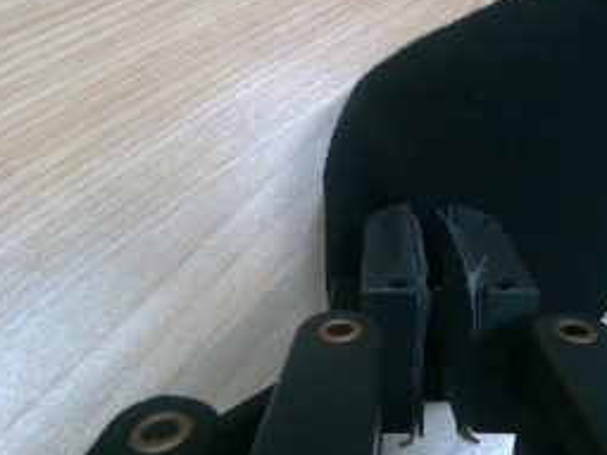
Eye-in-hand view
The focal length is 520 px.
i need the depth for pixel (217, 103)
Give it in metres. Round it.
approx. 0.13 metres
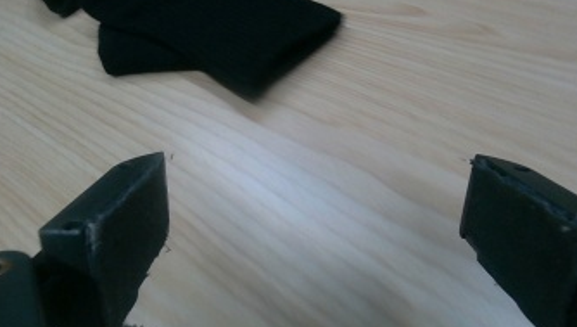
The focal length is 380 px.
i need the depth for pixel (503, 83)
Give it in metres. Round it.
approx. 0.17 metres
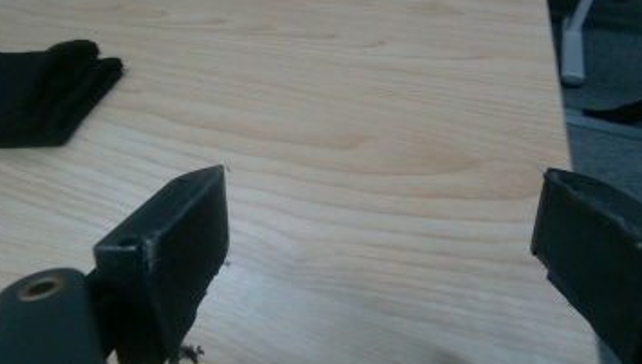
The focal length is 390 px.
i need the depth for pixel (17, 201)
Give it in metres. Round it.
approx. 0.17 metres
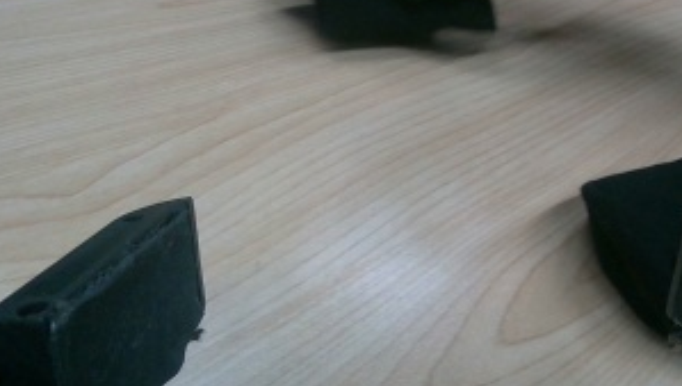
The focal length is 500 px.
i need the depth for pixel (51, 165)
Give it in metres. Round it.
approx. 0.18 metres
